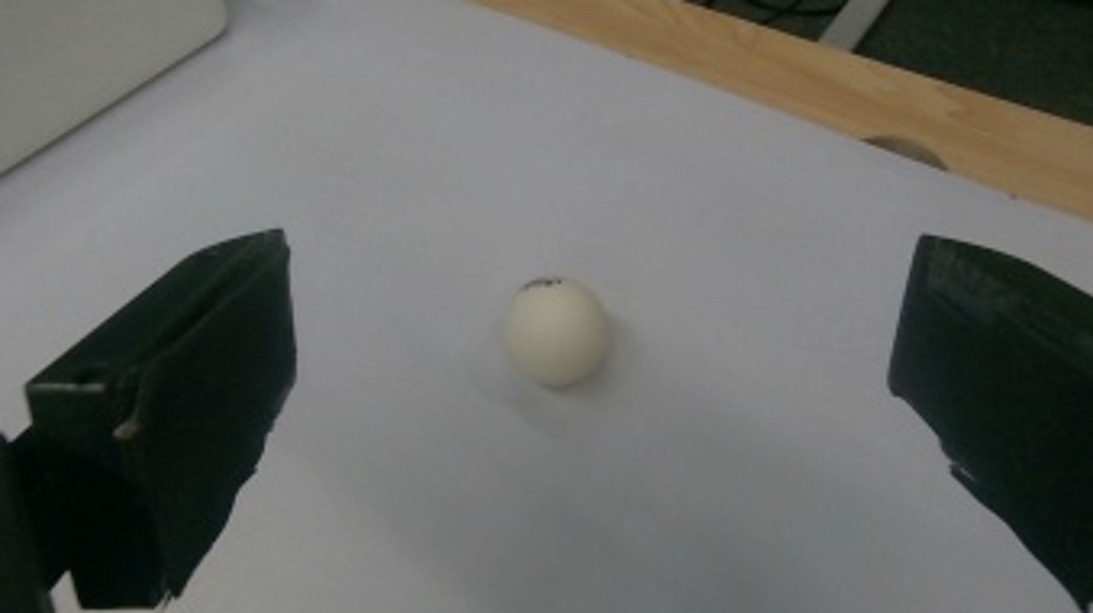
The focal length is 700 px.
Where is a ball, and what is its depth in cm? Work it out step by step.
Pixel: (559, 333)
Opposite edges: (515, 293), (595, 373)
Span in pixels = √((595 − 515)² + (373 − 293)²) = 113 px
True span ≈ 4.0 cm
Depth = focal length × true span ÷ span in pixels = 700 × 4.0 ÷ 113 = 24.8 cm
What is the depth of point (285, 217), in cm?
33.4
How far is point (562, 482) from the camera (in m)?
0.247
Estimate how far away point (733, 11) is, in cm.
152.8
